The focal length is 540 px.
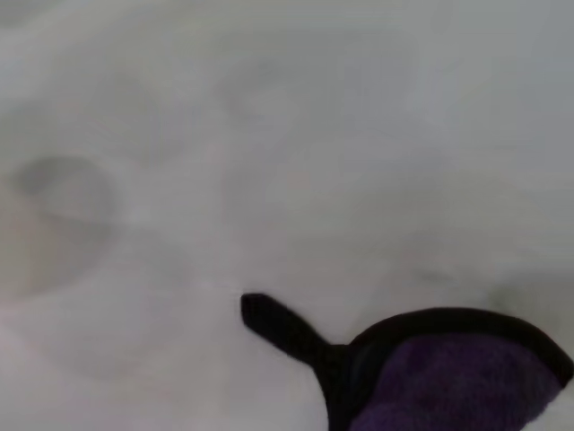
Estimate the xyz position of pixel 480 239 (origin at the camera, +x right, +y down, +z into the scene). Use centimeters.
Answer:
(10.3, 1.2, 30.0)

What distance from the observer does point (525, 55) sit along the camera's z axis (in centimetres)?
32.0

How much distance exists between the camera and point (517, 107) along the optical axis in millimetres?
312

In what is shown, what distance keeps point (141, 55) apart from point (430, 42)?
0.617 ft

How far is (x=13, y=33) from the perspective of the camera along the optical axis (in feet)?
1.237

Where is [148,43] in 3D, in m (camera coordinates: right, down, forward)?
(-0.096, -0.115, 0.364)

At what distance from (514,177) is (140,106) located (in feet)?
0.760

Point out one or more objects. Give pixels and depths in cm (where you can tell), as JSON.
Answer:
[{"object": "rag", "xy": [447, 381]}, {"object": "table", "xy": [359, 135], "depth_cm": 31.7}]

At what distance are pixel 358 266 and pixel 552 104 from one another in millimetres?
143

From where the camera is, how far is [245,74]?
35.3 centimetres

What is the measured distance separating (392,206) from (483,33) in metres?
0.121

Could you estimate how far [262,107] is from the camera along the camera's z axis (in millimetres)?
335

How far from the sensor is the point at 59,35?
37.4cm

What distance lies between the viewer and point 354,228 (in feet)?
1.002

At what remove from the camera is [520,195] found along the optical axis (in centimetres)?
30.1
